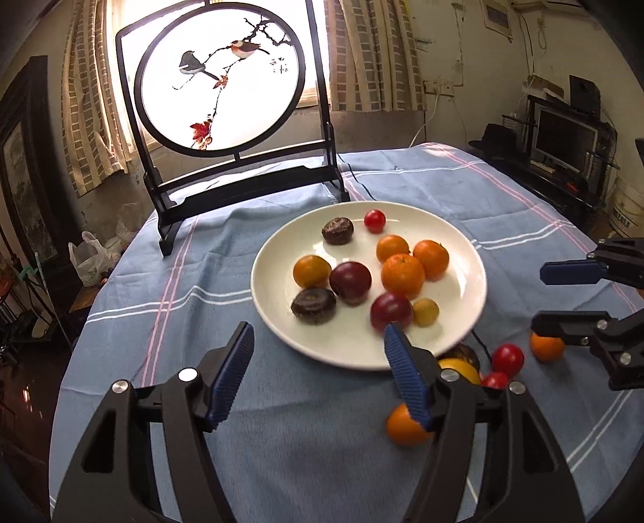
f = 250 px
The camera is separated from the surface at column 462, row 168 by 51.4 cm.
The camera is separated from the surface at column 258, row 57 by 29.9 cm.
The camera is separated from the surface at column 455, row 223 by 34.2 cm.
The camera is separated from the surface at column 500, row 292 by 23.0 cm.
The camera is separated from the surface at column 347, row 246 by 32.3 cm.
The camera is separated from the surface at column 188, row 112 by 31.6 cm.
